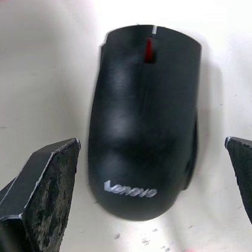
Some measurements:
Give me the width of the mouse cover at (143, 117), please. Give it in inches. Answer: around 2.4 in
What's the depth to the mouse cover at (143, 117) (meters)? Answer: around 0.119 m
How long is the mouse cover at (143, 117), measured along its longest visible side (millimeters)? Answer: around 107 mm
